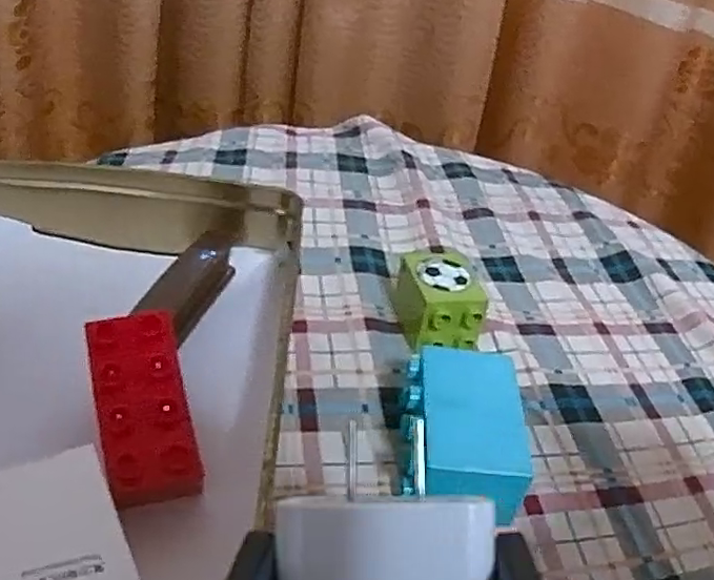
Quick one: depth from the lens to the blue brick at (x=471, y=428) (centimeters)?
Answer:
I'd say 22.0 centimeters.
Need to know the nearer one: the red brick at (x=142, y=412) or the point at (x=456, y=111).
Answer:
I'd say the red brick at (x=142, y=412).
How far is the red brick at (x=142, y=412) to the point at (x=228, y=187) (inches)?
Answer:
Close to 5.4 inches.
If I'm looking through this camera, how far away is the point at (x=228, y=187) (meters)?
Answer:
0.302 meters or so.
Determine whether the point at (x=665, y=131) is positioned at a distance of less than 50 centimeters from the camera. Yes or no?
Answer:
No.
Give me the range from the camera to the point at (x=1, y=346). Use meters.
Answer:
0.243 meters from the camera.
